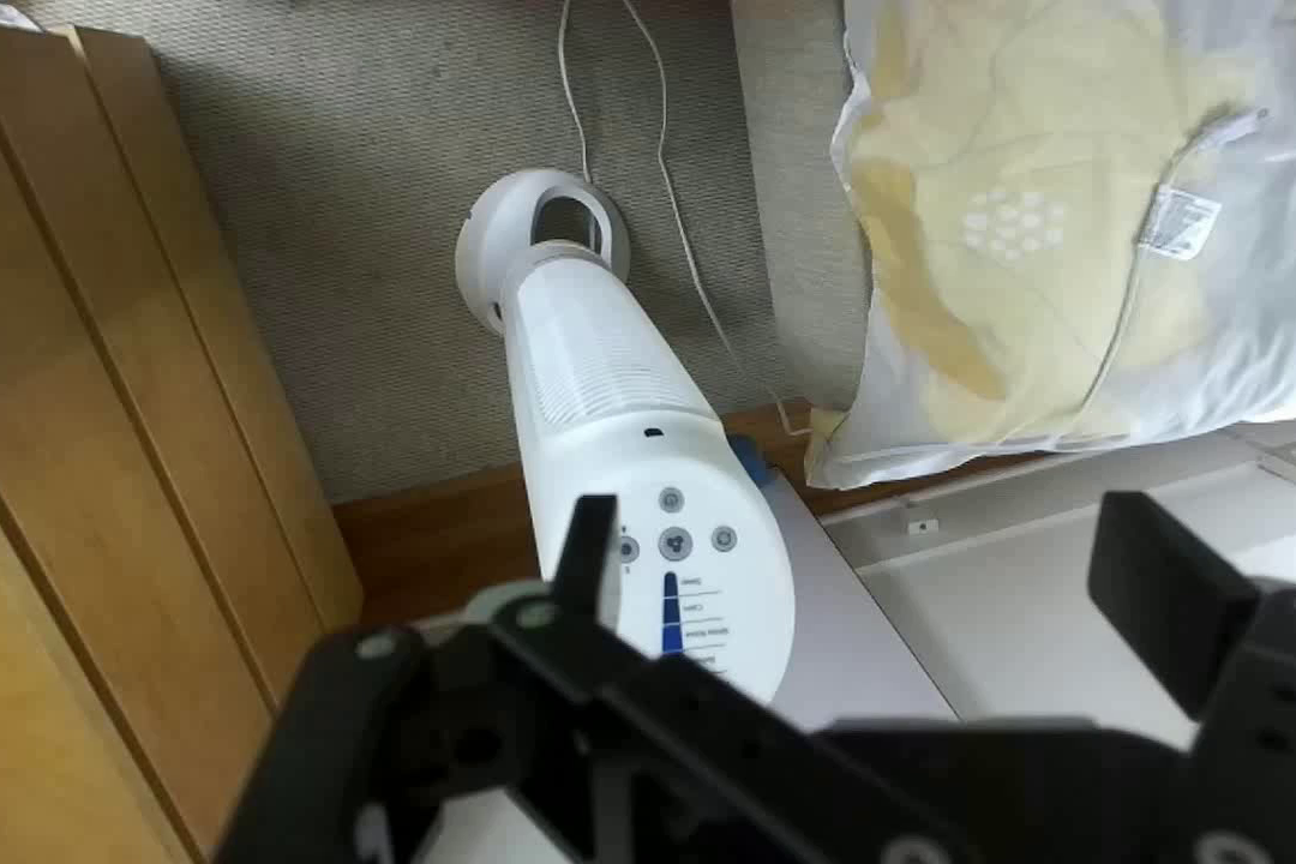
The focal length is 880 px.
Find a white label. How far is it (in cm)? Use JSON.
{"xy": [1183, 214], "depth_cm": 72.5}
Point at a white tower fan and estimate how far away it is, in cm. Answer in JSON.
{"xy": [617, 424], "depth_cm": 50.0}
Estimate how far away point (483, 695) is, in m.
0.112
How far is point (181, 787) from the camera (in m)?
0.691
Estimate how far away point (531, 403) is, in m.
0.610
